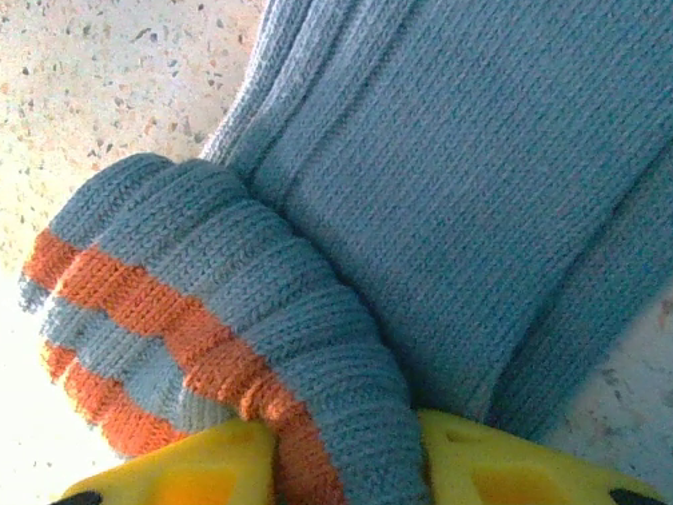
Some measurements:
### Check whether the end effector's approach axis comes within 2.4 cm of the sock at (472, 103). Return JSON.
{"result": false}

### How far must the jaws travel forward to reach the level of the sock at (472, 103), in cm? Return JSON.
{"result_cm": 1.9}

